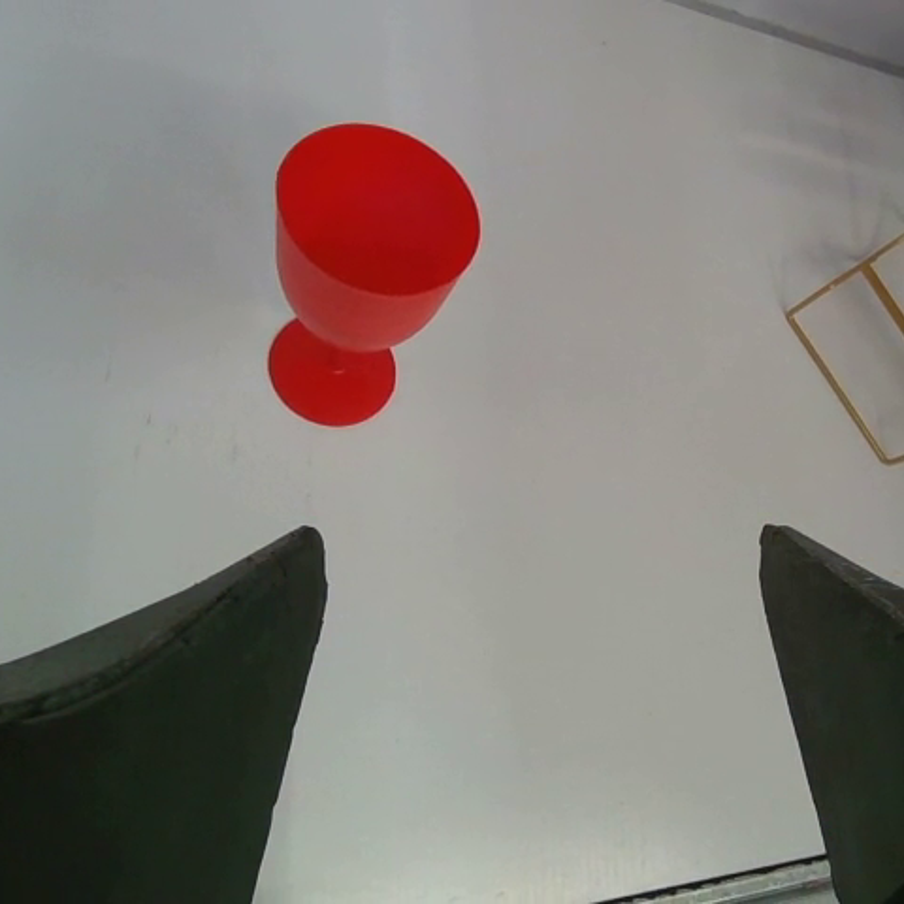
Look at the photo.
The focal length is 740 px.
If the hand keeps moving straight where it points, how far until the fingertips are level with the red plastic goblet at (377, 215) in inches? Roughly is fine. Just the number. 8
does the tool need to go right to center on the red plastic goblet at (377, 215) nope
